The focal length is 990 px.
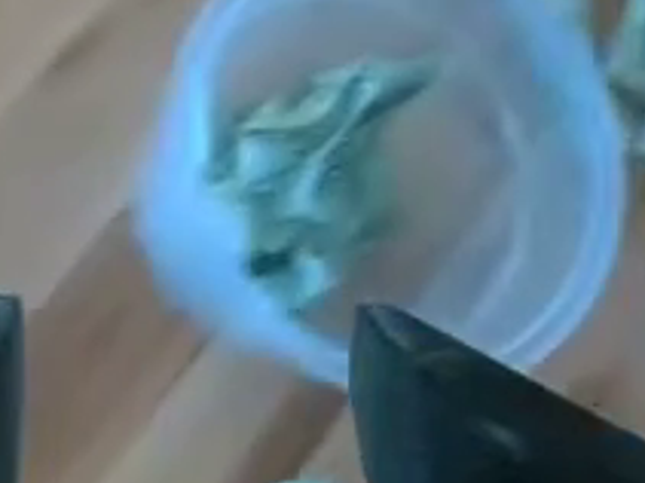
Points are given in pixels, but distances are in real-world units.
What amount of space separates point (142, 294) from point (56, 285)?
2.5 centimetres

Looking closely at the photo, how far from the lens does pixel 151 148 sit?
0.286 metres

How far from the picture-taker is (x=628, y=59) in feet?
1.156

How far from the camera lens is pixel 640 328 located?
0.345 metres

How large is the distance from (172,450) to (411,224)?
0.333ft

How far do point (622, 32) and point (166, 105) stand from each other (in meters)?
0.160

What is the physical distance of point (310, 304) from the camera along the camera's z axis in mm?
291

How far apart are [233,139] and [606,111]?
89 millimetres

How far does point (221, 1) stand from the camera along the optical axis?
0.688 ft

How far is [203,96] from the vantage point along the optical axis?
0.667 feet

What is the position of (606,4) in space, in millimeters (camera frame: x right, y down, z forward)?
(94, -81, 360)

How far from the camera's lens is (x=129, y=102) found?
0.285 m

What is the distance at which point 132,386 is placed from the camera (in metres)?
0.274

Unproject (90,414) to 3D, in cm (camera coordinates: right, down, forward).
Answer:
(-6.4, 4.7, 26.8)

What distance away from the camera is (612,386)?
0.338 m

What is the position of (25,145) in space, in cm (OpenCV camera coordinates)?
(-8.4, -2.7, 27.1)
